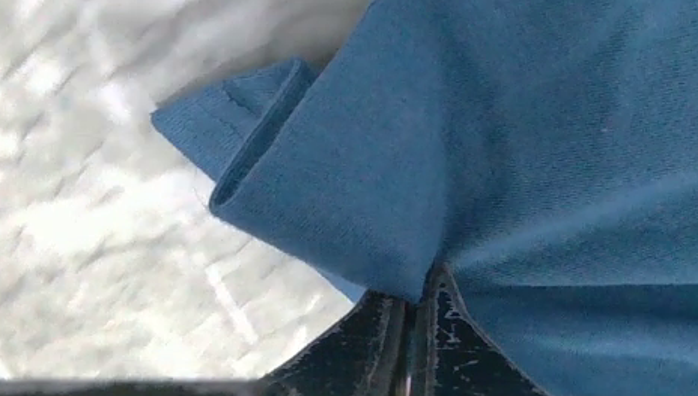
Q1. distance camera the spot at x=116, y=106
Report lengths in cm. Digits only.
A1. 13.3

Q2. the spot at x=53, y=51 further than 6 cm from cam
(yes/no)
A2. yes

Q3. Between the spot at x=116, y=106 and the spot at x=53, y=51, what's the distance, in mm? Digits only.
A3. 14

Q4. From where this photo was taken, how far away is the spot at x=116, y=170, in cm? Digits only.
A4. 14.4

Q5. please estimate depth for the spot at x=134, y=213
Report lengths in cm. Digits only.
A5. 15.3

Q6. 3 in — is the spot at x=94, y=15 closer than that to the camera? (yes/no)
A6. no

